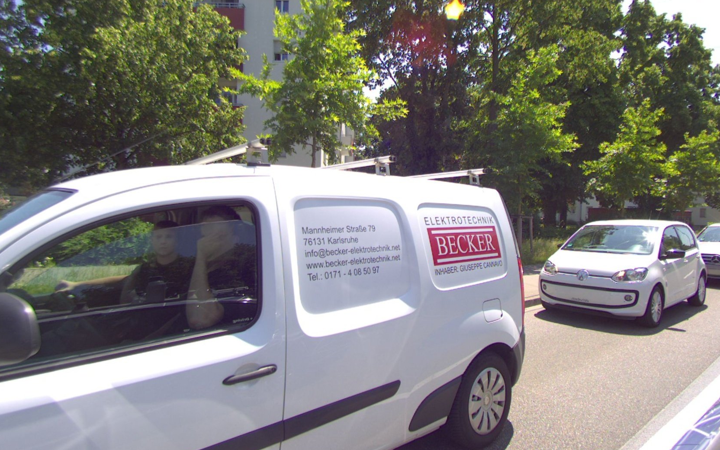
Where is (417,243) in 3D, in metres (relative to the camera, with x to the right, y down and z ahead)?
(0.34, 0.11, 2.55)

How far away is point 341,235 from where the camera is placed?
7.20 feet

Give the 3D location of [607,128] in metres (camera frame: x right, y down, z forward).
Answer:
(13.52, -5.08, 23.43)

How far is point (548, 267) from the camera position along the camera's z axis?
692cm

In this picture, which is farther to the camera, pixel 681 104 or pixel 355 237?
pixel 681 104

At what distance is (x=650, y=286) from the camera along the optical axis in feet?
19.2

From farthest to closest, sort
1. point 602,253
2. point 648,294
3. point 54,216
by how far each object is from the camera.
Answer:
point 602,253
point 648,294
point 54,216

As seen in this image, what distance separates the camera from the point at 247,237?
2.01 meters

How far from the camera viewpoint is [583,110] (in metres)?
23.7

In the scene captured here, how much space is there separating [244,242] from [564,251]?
6386 mm

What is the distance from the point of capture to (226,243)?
2031 millimetres

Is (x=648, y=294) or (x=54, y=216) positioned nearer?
(x=54, y=216)

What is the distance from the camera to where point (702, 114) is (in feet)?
103

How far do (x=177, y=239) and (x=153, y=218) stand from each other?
19cm

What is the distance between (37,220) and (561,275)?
6.66 m

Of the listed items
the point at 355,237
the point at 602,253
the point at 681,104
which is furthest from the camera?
the point at 681,104

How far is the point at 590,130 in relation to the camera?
24233 mm

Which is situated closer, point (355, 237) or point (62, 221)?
point (62, 221)

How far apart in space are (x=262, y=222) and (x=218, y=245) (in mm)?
266

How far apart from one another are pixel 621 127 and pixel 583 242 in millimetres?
18654

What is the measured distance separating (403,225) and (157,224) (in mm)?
1351

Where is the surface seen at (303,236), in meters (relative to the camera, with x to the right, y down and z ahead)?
(-0.27, 0.05, 2.06)

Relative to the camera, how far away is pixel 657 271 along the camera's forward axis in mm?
6000
